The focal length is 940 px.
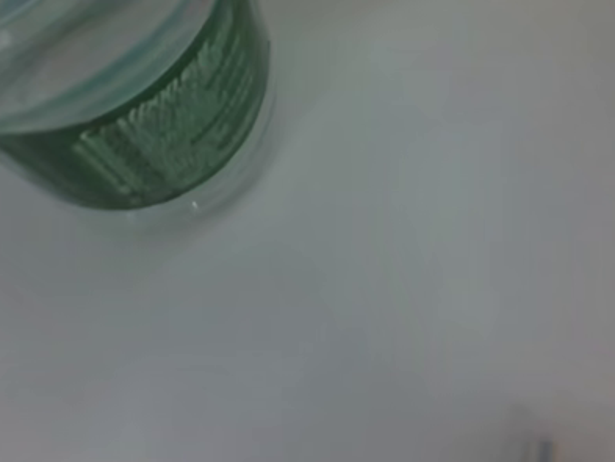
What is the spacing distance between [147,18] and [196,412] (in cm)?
10.5

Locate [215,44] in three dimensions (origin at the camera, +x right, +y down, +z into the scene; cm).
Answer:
(-1.4, -2.8, 14.1)

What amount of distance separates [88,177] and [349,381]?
7.6cm

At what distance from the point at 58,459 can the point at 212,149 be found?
8.0cm

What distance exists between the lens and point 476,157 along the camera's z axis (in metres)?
0.210

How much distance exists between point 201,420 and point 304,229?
4.7 cm

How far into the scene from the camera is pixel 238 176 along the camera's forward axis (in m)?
0.197

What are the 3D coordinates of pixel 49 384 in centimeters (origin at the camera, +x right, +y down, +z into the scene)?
(-5.6, 3.4, 20.6)

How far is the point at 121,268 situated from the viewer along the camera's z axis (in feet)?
0.687

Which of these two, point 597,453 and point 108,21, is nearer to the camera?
point 108,21

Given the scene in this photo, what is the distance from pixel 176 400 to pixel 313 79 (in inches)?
3.08

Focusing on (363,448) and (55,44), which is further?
(363,448)

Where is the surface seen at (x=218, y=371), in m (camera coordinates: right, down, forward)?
(-0.019, 0.030, 0.204)

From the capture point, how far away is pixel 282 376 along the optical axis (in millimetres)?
203

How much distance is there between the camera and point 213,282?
0.208 meters

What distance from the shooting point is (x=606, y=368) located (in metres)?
0.199

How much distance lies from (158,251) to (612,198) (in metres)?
0.099

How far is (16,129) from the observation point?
0.131 meters

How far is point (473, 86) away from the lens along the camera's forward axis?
213mm

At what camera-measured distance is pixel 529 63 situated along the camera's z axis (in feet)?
0.700
